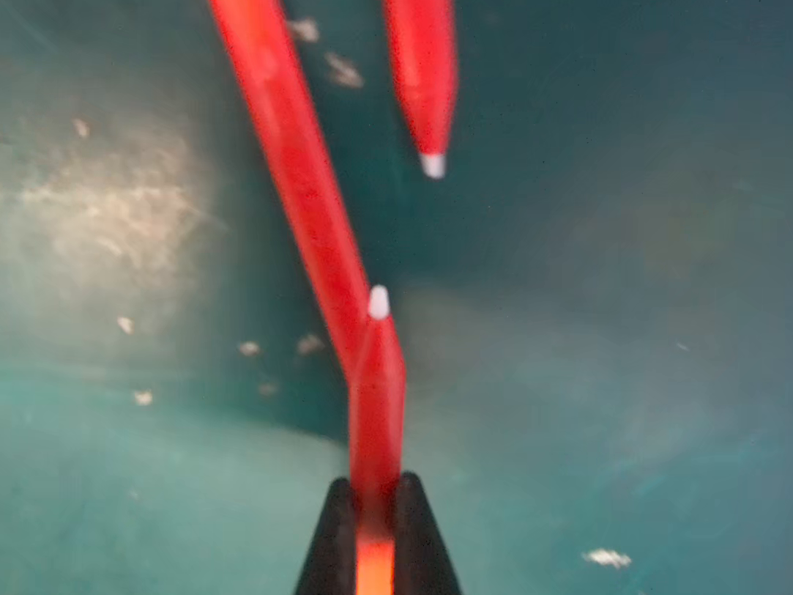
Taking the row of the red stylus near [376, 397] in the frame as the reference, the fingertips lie below it.
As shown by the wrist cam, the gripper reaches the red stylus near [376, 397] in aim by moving up.
